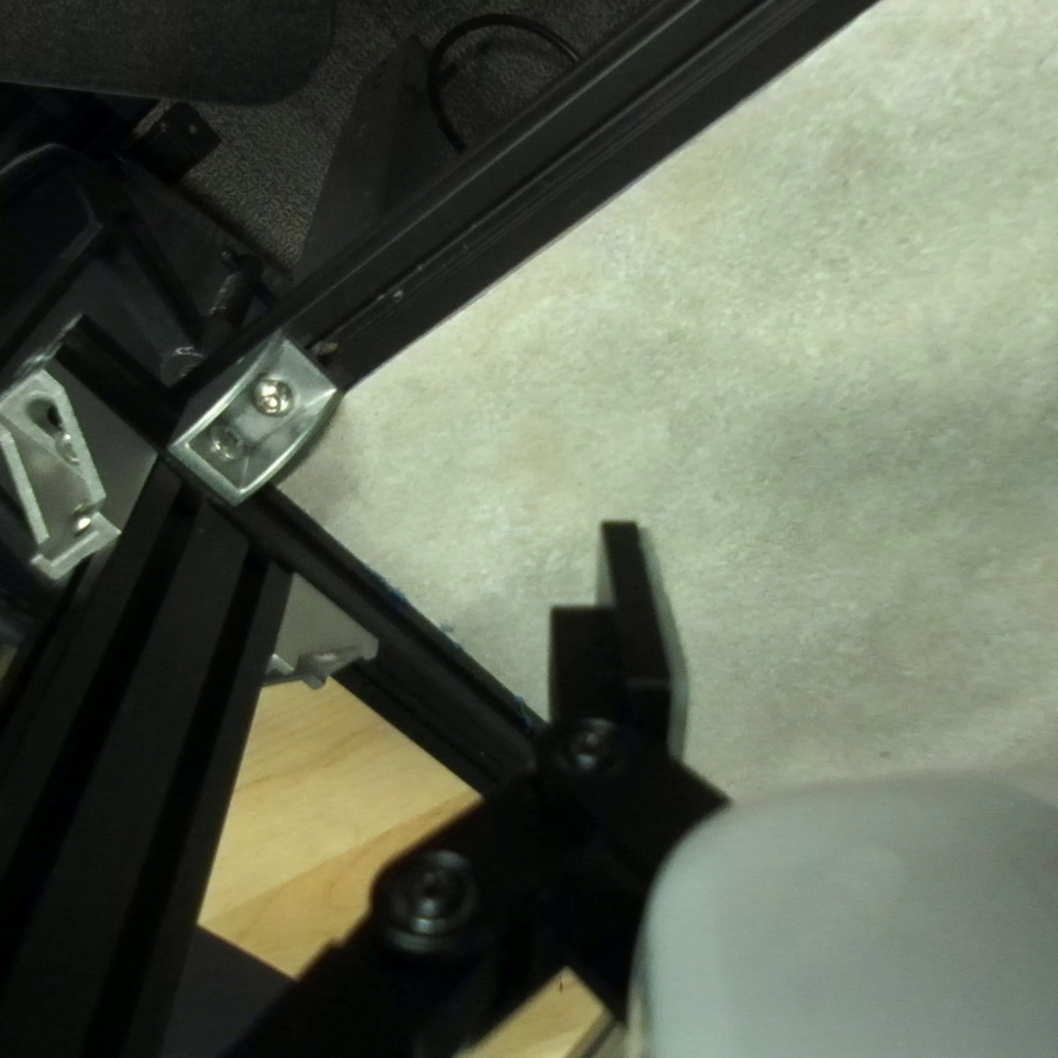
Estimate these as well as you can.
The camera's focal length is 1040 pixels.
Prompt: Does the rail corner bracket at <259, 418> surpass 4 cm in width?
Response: no

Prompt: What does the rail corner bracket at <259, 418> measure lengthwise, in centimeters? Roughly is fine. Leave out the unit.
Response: 3

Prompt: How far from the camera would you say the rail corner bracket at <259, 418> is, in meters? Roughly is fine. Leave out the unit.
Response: 0.23

